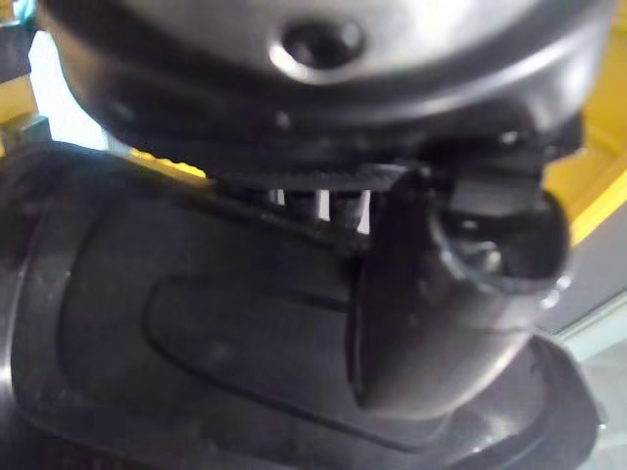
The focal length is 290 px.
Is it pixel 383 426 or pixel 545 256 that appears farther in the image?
pixel 383 426

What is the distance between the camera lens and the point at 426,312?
0.203ft

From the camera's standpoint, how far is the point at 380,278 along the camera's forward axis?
0.234 feet

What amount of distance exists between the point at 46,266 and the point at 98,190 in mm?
30

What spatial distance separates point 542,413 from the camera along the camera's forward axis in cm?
13.1

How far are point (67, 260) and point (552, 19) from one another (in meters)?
0.135

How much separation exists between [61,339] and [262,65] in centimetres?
11.1

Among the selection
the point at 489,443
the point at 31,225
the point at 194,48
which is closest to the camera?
the point at 194,48

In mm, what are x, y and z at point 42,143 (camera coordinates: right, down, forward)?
(-95, -36, 96)

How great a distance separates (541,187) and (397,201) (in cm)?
2.6

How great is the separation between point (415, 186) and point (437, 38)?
26mm

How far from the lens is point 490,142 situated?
53mm

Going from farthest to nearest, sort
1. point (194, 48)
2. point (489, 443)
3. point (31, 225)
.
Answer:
point (489, 443)
point (31, 225)
point (194, 48)

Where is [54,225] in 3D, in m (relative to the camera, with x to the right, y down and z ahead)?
(-0.090, -0.009, 0.096)

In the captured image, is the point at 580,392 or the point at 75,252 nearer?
the point at 75,252

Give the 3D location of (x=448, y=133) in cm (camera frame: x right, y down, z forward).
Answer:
(2.1, -2.0, 5.1)

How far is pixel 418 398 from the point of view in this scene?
0.076m

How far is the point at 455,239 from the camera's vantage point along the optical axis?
5.5 centimetres

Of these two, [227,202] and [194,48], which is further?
[227,202]

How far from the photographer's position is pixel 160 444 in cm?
10.2

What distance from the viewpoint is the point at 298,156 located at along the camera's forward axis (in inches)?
2.17

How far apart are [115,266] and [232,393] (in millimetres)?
59

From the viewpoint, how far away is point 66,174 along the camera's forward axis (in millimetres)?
98
